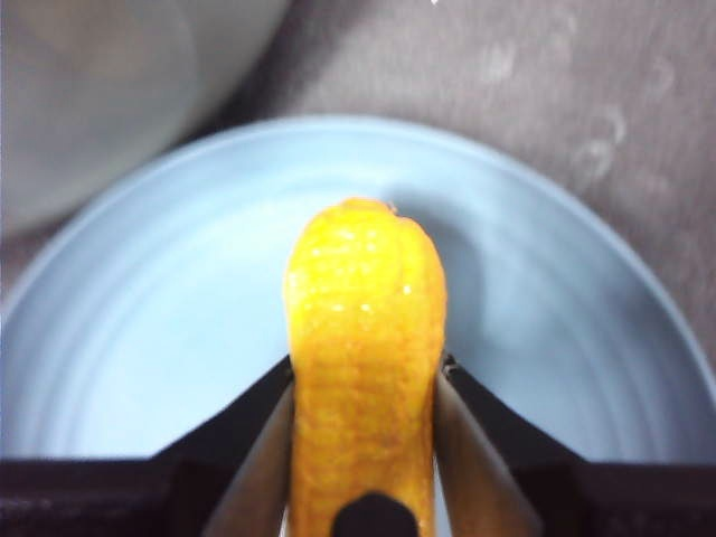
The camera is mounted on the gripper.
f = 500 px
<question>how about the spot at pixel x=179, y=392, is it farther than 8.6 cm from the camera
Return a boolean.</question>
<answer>true</answer>
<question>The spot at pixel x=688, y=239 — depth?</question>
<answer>approximately 14.7 cm</answer>
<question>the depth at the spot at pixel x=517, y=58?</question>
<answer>approximately 16.8 cm</answer>
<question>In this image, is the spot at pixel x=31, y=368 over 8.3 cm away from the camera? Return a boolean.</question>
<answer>true</answer>
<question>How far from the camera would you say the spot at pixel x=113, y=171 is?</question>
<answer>approximately 14.5 cm</answer>
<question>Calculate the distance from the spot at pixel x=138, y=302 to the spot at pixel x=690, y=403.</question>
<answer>approximately 15.4 cm</answer>
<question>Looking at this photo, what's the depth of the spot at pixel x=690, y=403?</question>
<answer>approximately 12.0 cm</answer>
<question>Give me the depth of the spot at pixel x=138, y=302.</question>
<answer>approximately 15.8 cm</answer>
